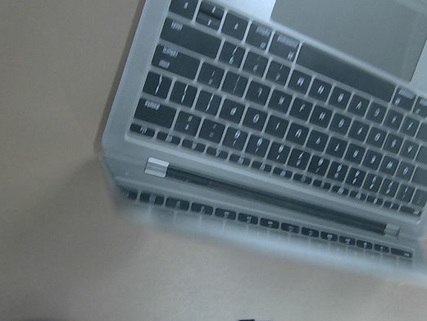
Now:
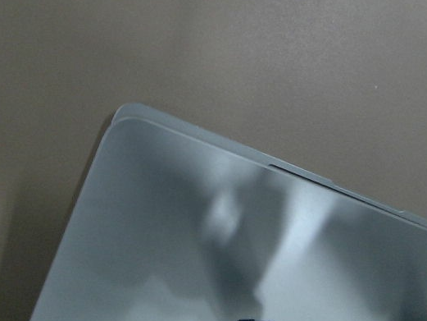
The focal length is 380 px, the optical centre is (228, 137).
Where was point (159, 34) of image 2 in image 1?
out of view
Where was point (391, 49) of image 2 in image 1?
out of view
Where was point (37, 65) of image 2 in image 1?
out of view
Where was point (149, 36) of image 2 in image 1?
out of view
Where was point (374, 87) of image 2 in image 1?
out of view
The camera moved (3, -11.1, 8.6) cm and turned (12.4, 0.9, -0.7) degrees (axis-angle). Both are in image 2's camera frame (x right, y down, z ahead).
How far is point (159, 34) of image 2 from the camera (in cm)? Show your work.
Same point in image 1: out of view, so can't triangulate
Depth ≈ 20.4 cm
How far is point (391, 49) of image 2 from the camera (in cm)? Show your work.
Same point in image 1: out of view, so can't triangulate
Depth ≈ 24.7 cm
